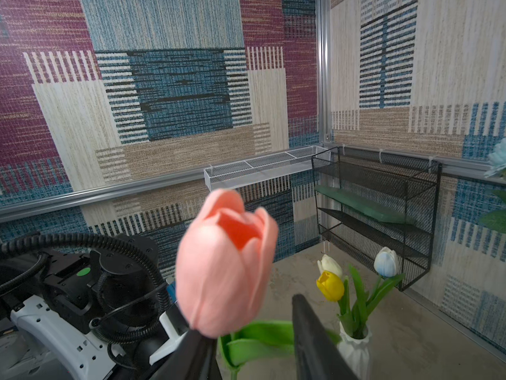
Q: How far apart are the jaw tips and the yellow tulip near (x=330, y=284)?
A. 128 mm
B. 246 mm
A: B. 246 mm
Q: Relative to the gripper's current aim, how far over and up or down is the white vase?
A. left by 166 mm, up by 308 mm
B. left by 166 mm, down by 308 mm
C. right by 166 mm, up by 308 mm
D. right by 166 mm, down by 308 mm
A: D. right by 166 mm, down by 308 mm
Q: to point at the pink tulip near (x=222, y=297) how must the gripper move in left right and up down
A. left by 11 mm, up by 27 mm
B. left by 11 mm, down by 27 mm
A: A. left by 11 mm, up by 27 mm
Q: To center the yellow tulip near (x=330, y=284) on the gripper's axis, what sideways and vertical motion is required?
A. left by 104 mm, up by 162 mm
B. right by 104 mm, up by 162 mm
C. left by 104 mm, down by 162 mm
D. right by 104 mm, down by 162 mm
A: D. right by 104 mm, down by 162 mm
